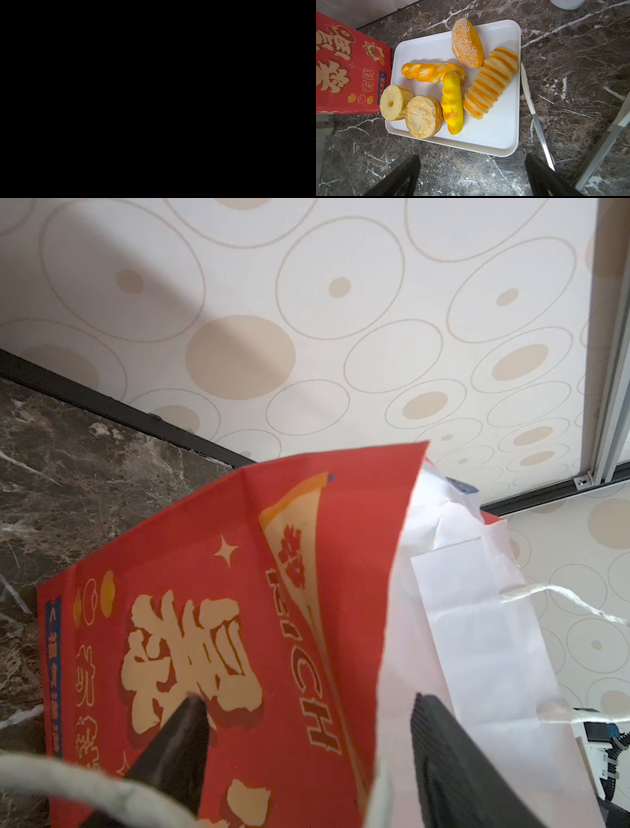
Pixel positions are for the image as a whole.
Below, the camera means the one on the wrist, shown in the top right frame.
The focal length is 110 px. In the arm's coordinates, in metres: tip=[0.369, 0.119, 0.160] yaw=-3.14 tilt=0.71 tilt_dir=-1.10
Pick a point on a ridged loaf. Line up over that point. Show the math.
Ridged loaf: at (491, 81)
Spot straight below the gripper: (497, 133)
Offset right in the image ~ -0.003 m
Offset up in the image ~ 0.095 m
Image right, in the arm's axes = (cos(yaw), sin(yaw)) = (cos(-3.14), sin(-3.14)) = (-1.000, -0.002)
Image up, in the arm's axes = (-sin(yaw), cos(yaw)) = (0.002, -1.000)
Move = offset right * image right + offset up * image up = -0.003 * (-1.000, -0.002) + 0.095 * (0.002, -1.000) = (0.003, -0.095) m
Goal = tip + move = (0.369, 0.119) + (0.003, -0.095) = (0.372, 0.024) m
Length of the move = sqrt(0.003**2 + (-0.095)**2) = 0.095 m
Lined up to begin with (within 0.02 m)? 0.095 >= 0.02, so no
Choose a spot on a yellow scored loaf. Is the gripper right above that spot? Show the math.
Yellow scored loaf: at (452, 103)
Spot straight below the gripper: (497, 133)
Offset right in the image ~ -0.078 m
Offset up in the image ~ 0.057 m
Image right, in the arm's axes = (cos(yaw), sin(yaw)) = (cos(-3.14), sin(-3.14)) = (-1.000, -0.002)
Image up, in the arm's axes = (-sin(yaw), cos(yaw)) = (0.002, -1.000)
Move = offset right * image right + offset up * image up = -0.078 * (-1.000, -0.002) + 0.057 * (0.002, -1.000) = (0.078, -0.057) m
Goal = tip + move = (0.369, 0.119) + (0.078, -0.057) = (0.447, 0.062) m
Length of the move = sqrt(0.078**2 + (-0.057)**2) = 0.097 m
Lined up (within 0.02 m)? 0.097 >= 0.02, so no
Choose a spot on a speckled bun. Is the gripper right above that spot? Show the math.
Speckled bun: at (466, 44)
Spot straight below the gripper: (497, 133)
Offset right in the image ~ -0.046 m
Offset up in the image ~ 0.166 m
Image right, in the arm's axes = (cos(yaw), sin(yaw)) = (cos(-3.14), sin(-3.14)) = (-1.000, -0.002)
Image up, in the arm's axes = (-sin(yaw), cos(yaw)) = (0.002, -1.000)
Move = offset right * image right + offset up * image up = -0.046 * (-1.000, -0.002) + 0.166 * (0.002, -1.000) = (0.046, -0.166) m
Goal = tip + move = (0.369, 0.119) + (0.046, -0.166) = (0.415, -0.047) m
Length of the move = sqrt(0.046**2 + (-0.166)**2) = 0.172 m
Lined up (within 0.02 m)? 0.172 >= 0.02, so no
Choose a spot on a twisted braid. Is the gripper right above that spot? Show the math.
Twisted braid: at (433, 72)
Spot straight below the gripper: (497, 133)
Offset right in the image ~ -0.148 m
Offset up in the image ~ 0.135 m
Image right, in the arm's axes = (cos(yaw), sin(yaw)) = (cos(-3.14), sin(-3.14)) = (-1.000, -0.002)
Image up, in the arm's axes = (-sin(yaw), cos(yaw)) = (0.002, -1.000)
Move = offset right * image right + offset up * image up = -0.148 * (-1.000, -0.002) + 0.135 * (0.002, -1.000) = (0.148, -0.135) m
Goal = tip + move = (0.369, 0.119) + (0.148, -0.135) = (0.517, -0.016) m
Length of the move = sqrt(0.148**2 + (-0.135)**2) = 0.200 m
Lined up (within 0.02 m)? 0.200 >= 0.02, so no
